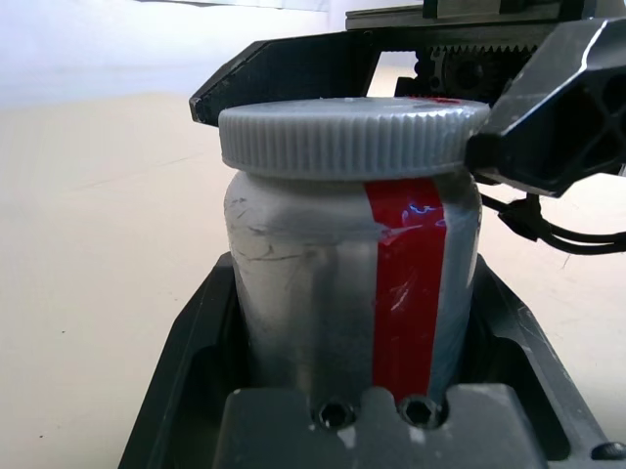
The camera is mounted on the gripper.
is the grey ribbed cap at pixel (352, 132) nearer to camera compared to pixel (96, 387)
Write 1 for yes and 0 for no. 1
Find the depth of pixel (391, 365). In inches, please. 3.0 in or so.
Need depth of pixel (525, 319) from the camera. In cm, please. The depth is 8.0 cm.
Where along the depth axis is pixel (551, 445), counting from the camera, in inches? Somewhere near 2.4 in.
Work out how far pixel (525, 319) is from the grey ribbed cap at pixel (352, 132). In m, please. 0.054 m or so.
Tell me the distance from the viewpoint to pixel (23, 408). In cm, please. It's roughly 18.4 cm from the lens.
